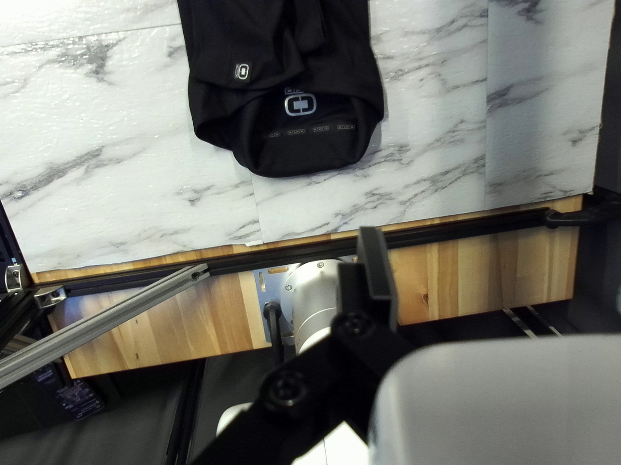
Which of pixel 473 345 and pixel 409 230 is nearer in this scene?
pixel 473 345

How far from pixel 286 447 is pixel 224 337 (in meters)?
0.606

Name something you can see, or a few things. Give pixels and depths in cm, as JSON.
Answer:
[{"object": "slanted metal bar", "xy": [69, 341], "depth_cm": 48.2}]

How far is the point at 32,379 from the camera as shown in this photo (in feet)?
2.845

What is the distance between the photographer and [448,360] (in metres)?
0.074

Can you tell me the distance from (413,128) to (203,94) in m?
0.257

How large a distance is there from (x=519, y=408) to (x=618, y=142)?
2.225 ft

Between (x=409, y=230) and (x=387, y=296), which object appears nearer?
(x=387, y=296)

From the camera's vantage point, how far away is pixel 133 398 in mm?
1097

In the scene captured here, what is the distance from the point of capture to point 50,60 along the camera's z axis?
1.676 ft

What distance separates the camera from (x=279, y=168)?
0.551 m

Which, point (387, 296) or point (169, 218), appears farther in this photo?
point (169, 218)

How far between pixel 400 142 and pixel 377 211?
95mm

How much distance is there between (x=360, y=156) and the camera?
1.789 feet

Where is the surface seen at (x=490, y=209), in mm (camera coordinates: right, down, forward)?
(246, -32, 620)

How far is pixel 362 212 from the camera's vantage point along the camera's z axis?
60.7cm

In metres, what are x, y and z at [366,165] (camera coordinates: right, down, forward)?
(0.072, -0.086, 0.584)

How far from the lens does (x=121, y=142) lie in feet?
1.805
